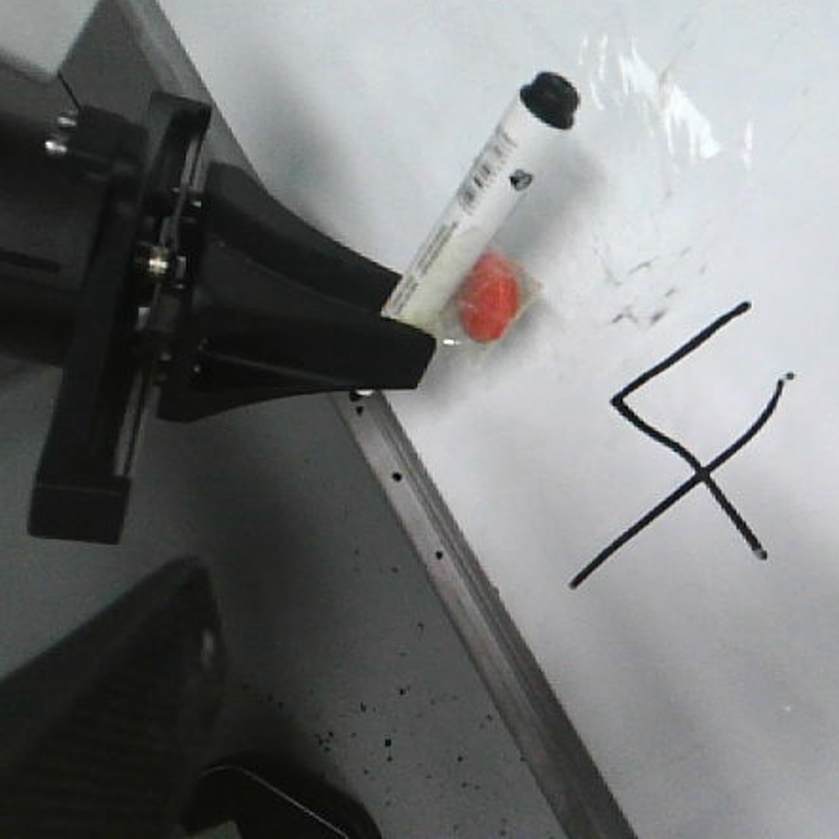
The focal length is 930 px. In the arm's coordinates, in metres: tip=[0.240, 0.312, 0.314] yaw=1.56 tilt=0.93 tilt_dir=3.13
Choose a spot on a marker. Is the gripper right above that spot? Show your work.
Marker: pixel (511, 160)
Spot straight below the gripper: (559, 813)
Error right in the picture ≈ -0.007 m
Error up in the picture ≈ 0.138 m
Picture right, in the arm's axes = (cos(yaw), sin(yaw)) = (cos(1.56), sin(1.56)) = (0.011, 1.000)
Picture up, in the arm's axes = (-sin(yaw), cos(yaw)) = (-1.000, 0.011)
Move = error right × picture right + error up × picture up = -0.007 × (0.011, 1.000) + 0.138 × (-1.000, 0.011) = (-0.138, -0.005) m
New position = tip + move = (0.240, 0.312) + (-0.138, -0.005) = (0.102, 0.307) m
Distance to move = √((-0.138)² + (-0.005)²) = 0.138 m
Lined up (within 0.02 m)? 0.138 ≥ 0.02, so no
